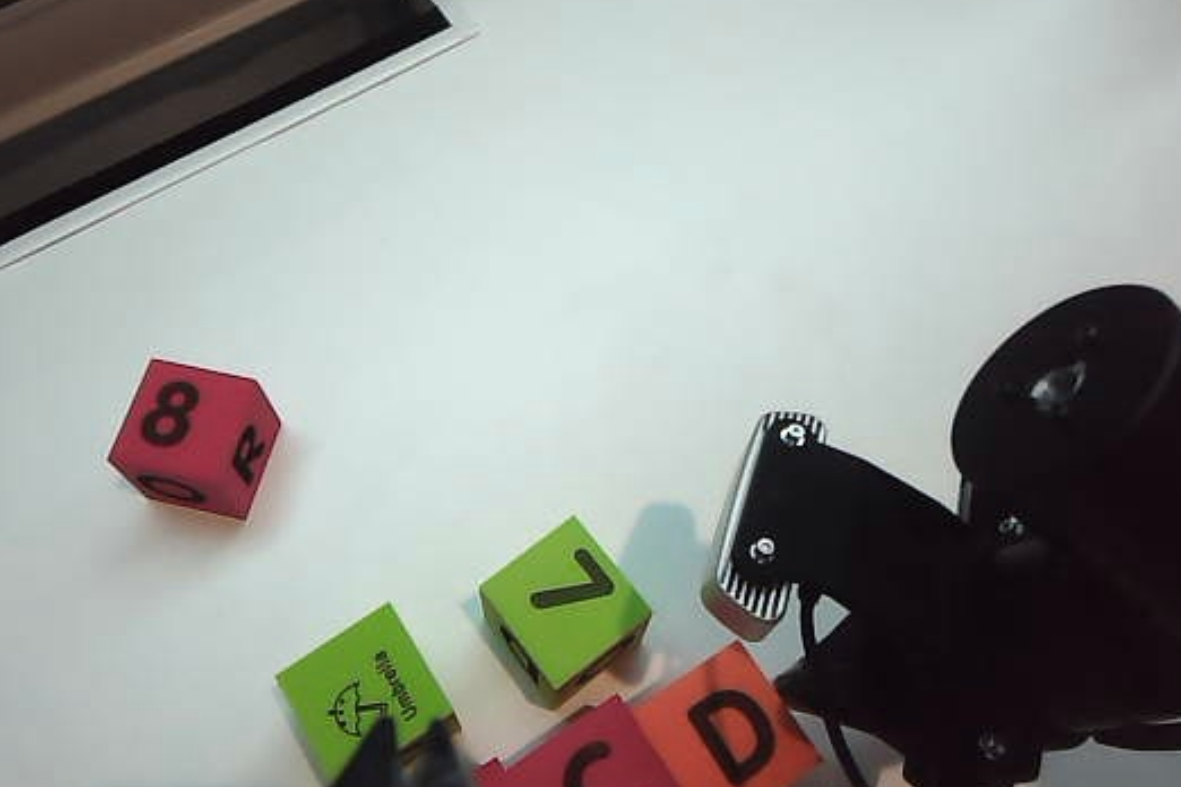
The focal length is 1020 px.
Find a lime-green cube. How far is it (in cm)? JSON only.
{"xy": [562, 604], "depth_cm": 40.7}
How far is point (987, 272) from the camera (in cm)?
52.8
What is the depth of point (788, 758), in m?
0.38
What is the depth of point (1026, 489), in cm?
24.3
